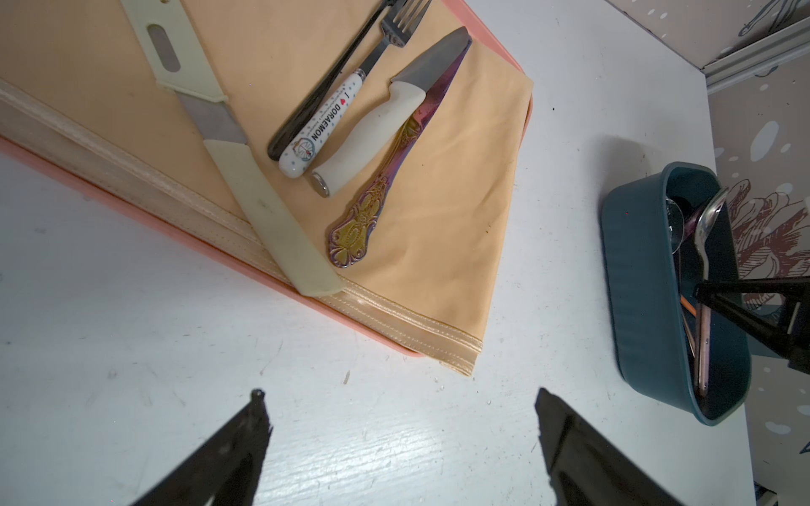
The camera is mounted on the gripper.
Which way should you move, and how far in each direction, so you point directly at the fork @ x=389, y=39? Left 0.011 m and up 0.123 m
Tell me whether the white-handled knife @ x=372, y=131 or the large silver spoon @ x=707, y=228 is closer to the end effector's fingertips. The white-handled knife
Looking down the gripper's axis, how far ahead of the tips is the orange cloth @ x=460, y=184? 0.166 m
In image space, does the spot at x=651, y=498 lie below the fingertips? Yes
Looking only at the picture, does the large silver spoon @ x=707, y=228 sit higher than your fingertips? Yes
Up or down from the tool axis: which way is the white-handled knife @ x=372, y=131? Up
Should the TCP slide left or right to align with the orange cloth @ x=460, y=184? Right
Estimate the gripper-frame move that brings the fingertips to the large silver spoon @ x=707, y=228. Right 0.346 m, down 0.039 m and forward 0.235 m
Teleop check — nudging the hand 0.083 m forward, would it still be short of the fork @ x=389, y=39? Yes
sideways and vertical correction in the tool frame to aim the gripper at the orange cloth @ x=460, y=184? Right 0.046 m and up 0.027 m
